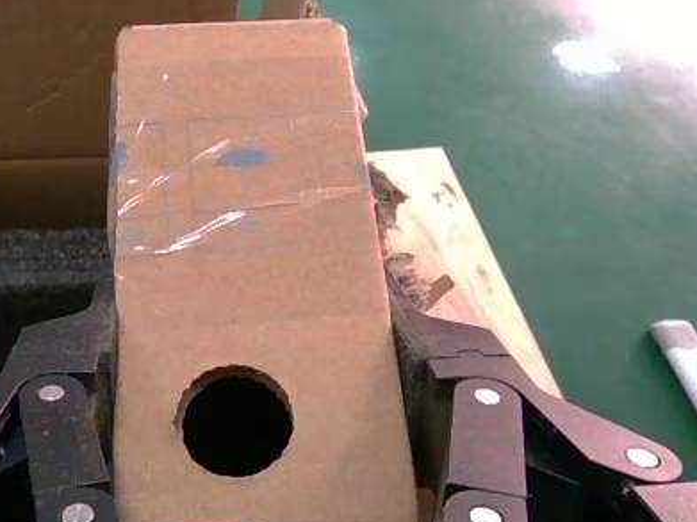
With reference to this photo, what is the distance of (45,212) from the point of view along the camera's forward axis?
434mm

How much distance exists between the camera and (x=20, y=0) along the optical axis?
1.133 ft

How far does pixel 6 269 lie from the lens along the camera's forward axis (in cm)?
35.9

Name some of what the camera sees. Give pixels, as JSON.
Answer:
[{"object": "box", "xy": [241, 277]}]

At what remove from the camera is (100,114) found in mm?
403

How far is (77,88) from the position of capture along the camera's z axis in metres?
0.389

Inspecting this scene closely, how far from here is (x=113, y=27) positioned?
370 millimetres

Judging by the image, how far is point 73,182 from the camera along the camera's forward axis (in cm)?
42.6

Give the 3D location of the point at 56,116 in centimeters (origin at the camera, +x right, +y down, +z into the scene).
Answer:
(-15.5, -7.7, 39.6)

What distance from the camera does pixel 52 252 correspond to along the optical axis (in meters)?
0.372
